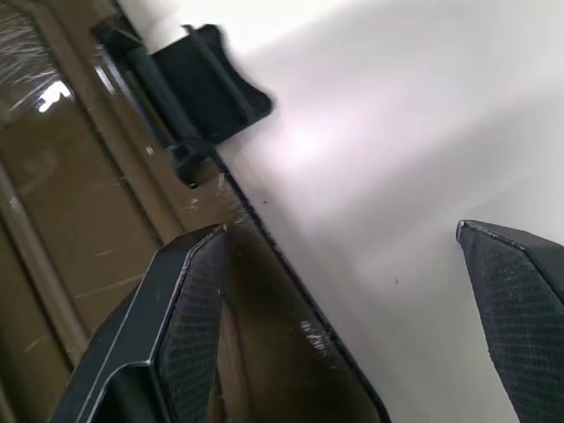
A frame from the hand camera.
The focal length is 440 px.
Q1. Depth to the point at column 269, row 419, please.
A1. 9.3 cm

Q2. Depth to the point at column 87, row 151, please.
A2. 11.2 cm

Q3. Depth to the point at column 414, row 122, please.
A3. 11.6 cm

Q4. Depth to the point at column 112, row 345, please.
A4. 6.1 cm

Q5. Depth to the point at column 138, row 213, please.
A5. 10.7 cm

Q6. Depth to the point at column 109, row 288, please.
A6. 10.2 cm

